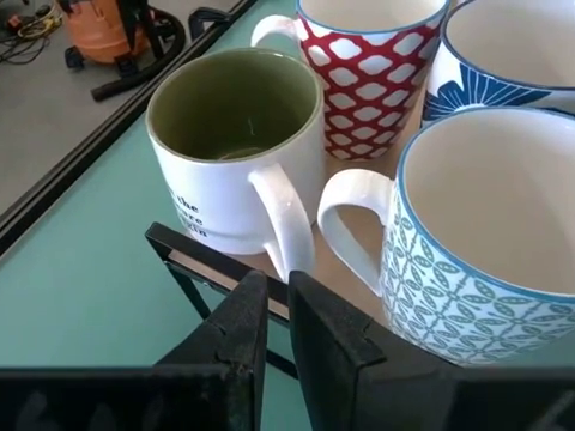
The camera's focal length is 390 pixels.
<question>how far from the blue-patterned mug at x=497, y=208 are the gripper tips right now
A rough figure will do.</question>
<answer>12 centimeters</answer>
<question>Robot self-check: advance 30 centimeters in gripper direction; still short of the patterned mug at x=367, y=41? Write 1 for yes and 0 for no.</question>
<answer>0</answer>
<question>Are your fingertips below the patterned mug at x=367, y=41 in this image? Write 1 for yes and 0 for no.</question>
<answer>1</answer>
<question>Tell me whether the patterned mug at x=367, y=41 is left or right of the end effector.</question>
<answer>Right</answer>
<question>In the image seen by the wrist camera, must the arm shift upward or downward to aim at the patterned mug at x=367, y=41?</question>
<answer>Up</answer>
